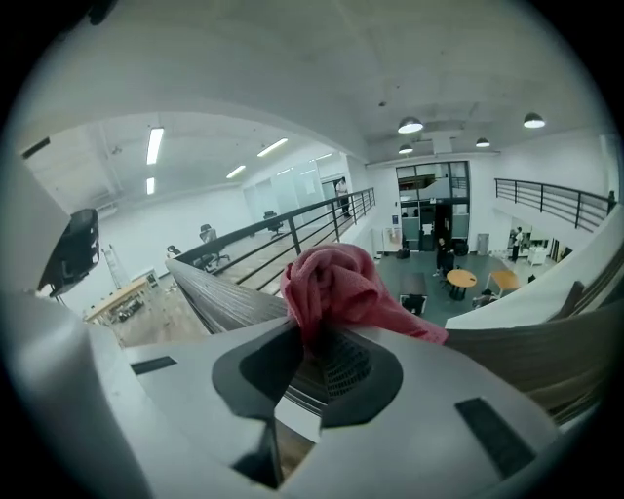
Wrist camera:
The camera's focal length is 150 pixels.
Give me the range from the camera to the surface at column 377, row 129. Answer: ~4.47 m
Find which of the surface at column 188, row 239 and the surface at column 382, row 270 lies farther from the camera. Answer: The surface at column 382, row 270
what is distance of the surface at column 417, row 240 to the camera Answer: ~6.85 m
So how far away from us is the surface at column 448, row 223 in this picture? Answer: ~5.81 m
So how far is the surface at column 448, row 223 from the surface at column 417, row 240? Answer: ~1.80 m
What distance separates the surface at column 384, row 257 from the camera? Answer: ~7.43 m
Along the viewing direction, how far away is the surface at column 178, row 233? Answer: ~4.74 m
